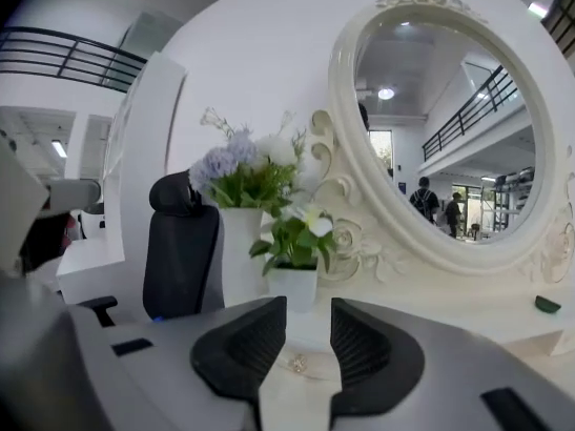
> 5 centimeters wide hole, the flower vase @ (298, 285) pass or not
No.
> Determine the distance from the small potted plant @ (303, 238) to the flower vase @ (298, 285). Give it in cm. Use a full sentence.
A string stretched from the small potted plant @ (303, 238) to the flower vase @ (298, 285) would measure 6.7 centimeters.
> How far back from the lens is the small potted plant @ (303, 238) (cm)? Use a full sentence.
Along the camera's viewing axis, the small potted plant @ (303, 238) is 17.3 centimeters out.
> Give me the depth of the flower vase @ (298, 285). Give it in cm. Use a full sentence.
From the viewpoint of this photo, the flower vase @ (298, 285) is 19.4 centimeters away.
